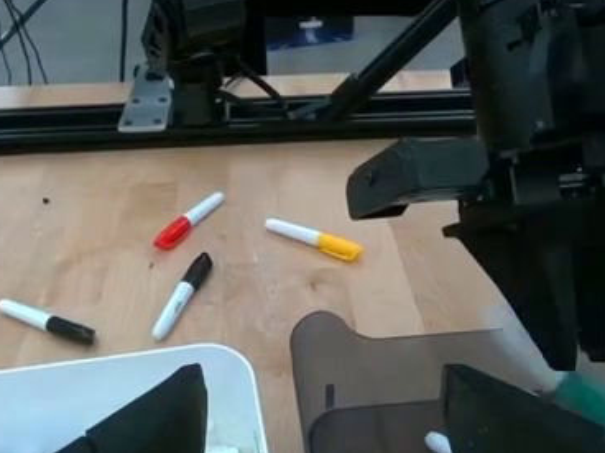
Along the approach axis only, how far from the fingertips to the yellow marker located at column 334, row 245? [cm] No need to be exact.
roughly 32 centimeters
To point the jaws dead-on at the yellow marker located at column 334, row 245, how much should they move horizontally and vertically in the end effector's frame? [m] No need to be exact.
right by 0.04 meters / down by 0.06 meters
